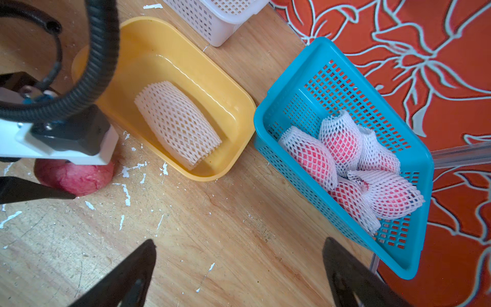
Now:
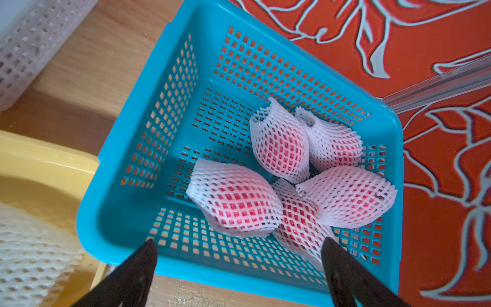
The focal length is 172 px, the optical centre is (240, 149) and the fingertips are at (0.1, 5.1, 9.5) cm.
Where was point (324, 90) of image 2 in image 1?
[379, 117]
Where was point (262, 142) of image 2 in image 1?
[328, 134]
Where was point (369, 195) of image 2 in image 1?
[404, 189]
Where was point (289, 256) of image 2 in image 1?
[337, 208]
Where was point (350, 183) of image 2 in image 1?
[390, 177]
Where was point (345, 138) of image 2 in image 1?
[388, 155]
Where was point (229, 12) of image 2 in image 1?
[335, 51]
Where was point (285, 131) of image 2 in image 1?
[347, 131]
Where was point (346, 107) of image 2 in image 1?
[392, 136]
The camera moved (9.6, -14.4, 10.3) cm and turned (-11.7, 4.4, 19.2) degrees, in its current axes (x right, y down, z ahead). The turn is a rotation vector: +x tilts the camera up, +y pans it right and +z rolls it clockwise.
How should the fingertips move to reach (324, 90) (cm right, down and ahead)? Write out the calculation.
Same point in image 1: (379, 117)
Lens distortion: small
Without the rotation = (379, 117) rotated by (11.7, -4.4, -19.2) degrees = (345, 38)
Disparity in y = 38 - 90 = -52 px
Pixels from centre = 38 - 149 = -111 px
Depth = (focal length * move down - pixels from centre * move ahead) / disparity = (172 * (-14.4) - (-111) * 10.3) / (-52) = (-2476.8 - (-1143.3)) / (-52) = -1333.5 / (-52) = 25.6 cm
Right of the camera: about 12.5 cm
Down from the camera: about -8.2 cm
From the fingertips = (right, down, depth) - fingertips = (12.5, -8.2, 25.6) - (0.1, 5.1, 9.5) = (12.4, -13.3, 16.1) cm
Would closing now pinch that exact spot? no
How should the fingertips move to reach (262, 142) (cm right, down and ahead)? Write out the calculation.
Same point in image 1: (328, 134)
Lens distortion: small
Without the rotation = (328, 134) rotated by (11.7, -4.4, -19.2) degrees = (301, 72)
Disparity in y = 72 - 142 = -70 px
Pixels from centre = 72 - 149 = -77 px
Depth = (focal length * move down - pixels from centre * move ahead) / disparity = (172 * (-14.4) - (-77) * 10.3) / (-70) = (-2476.8 - (-793.1)) / (-70) = -1683.7 / (-70) = 24.1 cm
Right of the camera = (x - centre x) * depth / focal length = (262 - 240) * 24.1 / 172 = 3.1 cm
Down from the camera = (y - centre y) * depth / focal length = (142 - 149) * 24.1 / 172 = -1.0 cm
From the fingertips = (right, down, depth) - fingertips = (3.1, -1.0, 24.1) - (0.1, 5.1, 9.5) = (3.0, -6.1, 14.6) cm
Would closing now pinch that exact spot? no
